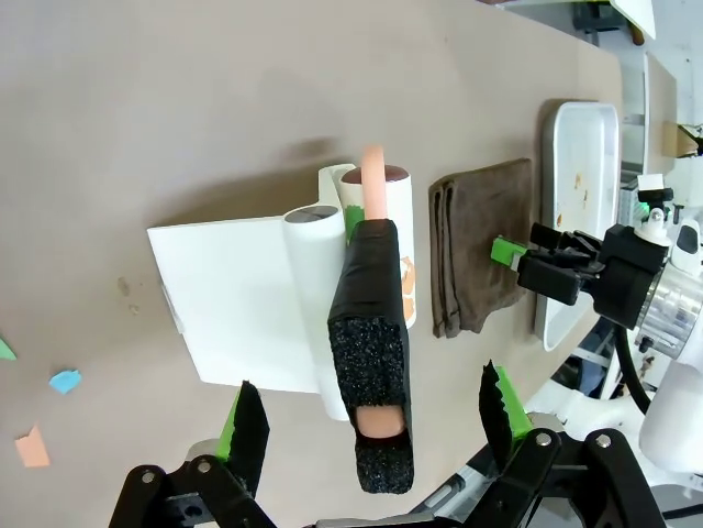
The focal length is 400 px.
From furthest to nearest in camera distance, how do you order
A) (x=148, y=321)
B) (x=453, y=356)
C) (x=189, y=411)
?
(x=453, y=356) → (x=189, y=411) → (x=148, y=321)

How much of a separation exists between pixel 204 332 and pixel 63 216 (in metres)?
0.103

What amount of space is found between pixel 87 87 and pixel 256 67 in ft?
0.322

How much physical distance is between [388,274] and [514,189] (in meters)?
0.335

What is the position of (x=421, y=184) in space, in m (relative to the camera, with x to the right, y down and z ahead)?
(0.051, -0.083, 0.318)

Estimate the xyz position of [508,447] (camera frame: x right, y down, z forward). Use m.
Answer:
(0.043, 0.046, 0.102)

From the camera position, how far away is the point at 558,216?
0.525 metres

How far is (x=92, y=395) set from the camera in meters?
0.191

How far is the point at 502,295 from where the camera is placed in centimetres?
43.5

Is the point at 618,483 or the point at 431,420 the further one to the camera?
the point at 431,420

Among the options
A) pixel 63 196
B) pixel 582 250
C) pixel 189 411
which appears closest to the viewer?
pixel 63 196

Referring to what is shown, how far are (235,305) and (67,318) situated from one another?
97mm

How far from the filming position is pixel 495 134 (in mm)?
369

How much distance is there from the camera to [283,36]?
207mm

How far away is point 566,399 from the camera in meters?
0.814

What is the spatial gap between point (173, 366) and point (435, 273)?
0.780 feet

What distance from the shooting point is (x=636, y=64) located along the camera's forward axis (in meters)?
2.666

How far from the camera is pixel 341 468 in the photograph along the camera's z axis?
355 mm

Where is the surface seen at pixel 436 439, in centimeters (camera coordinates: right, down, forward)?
(9.6, 19.1, 46.0)

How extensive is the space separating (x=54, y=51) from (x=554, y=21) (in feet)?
11.306

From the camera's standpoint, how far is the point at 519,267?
33.7cm

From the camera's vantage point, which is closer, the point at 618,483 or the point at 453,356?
the point at 618,483

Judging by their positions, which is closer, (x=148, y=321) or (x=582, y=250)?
(x=148, y=321)
